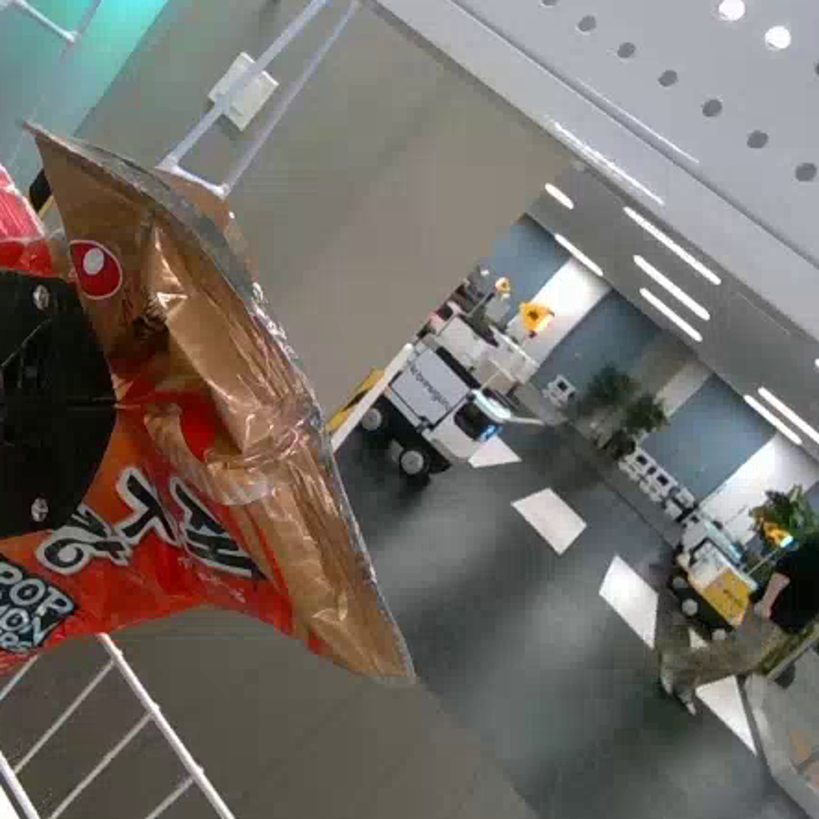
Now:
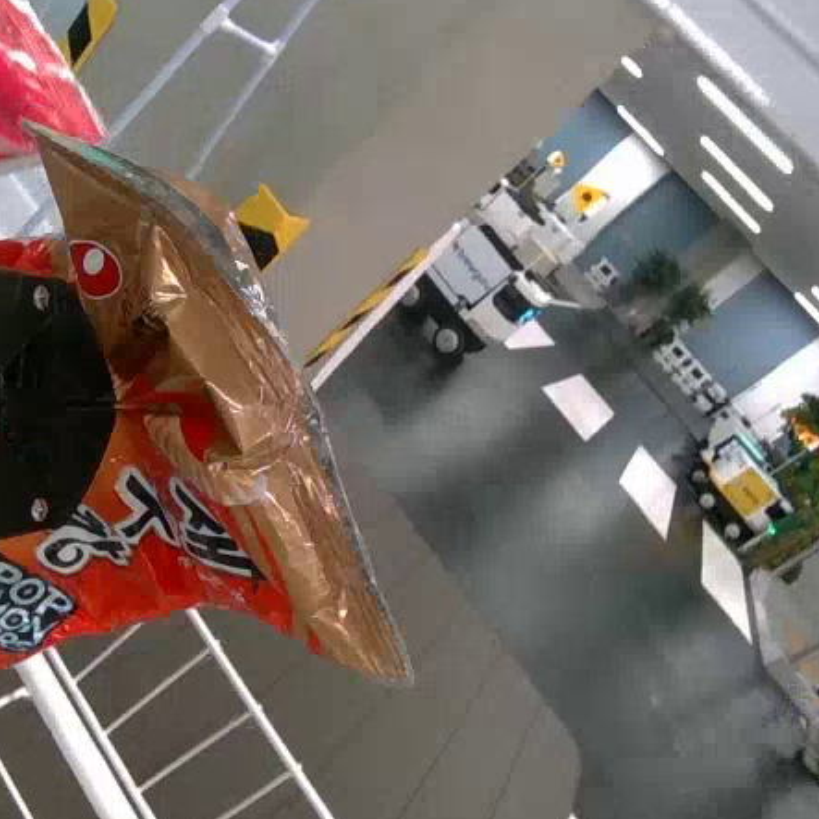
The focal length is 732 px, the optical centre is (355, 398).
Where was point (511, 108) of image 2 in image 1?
[448, 234]
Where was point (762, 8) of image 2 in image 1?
[582, 87]
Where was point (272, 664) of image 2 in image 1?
[239, 787]
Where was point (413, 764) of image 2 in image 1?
out of view
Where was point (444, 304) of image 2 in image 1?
[407, 425]
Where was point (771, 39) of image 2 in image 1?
[592, 110]
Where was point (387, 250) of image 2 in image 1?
[343, 373]
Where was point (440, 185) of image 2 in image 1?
[389, 308]
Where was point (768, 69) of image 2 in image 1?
[593, 132]
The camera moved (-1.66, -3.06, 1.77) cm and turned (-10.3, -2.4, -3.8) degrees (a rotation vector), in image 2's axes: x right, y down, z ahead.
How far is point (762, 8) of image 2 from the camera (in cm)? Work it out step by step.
In image 1: (582, 87)
Lens distortion: small
Corrected for the turn = (582, 87) rotated by (10.3, 2.4, 3.8) degrees = (668, -70)
Parallax in x = 668 - 762 = -94 px
Pixels from centre = 668 - 355 = 313 px
Depth = (focal length * move right - pixels from centre * move ahead) / parallax = (732 * (-1.66) - 313 * 1.77) / (-94) = (-1215.12 - 554.01) / (-94) = -1769.13 / (-94) = 18.8 cm
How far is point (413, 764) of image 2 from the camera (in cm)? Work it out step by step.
In image 1: out of view, so can't triangulate
Depth: about 71.7 cm
